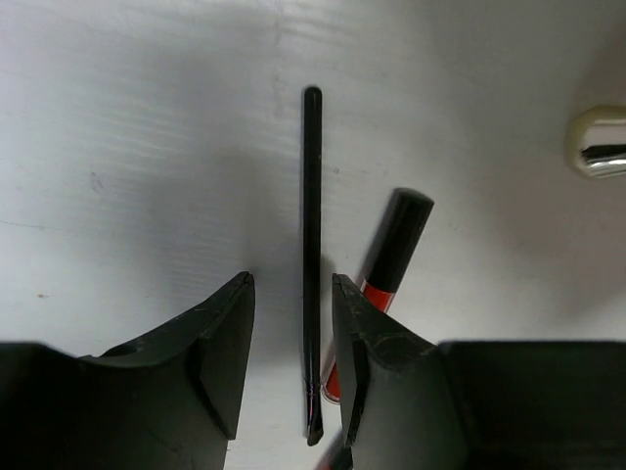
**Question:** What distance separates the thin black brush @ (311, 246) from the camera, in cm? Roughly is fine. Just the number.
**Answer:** 15

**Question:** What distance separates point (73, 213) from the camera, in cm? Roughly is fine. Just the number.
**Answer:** 13

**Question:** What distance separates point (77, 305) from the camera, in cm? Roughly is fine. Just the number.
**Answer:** 14

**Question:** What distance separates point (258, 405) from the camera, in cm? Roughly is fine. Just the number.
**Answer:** 19

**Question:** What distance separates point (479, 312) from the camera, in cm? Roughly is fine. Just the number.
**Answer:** 18

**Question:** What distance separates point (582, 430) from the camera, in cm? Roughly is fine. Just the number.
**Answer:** 3

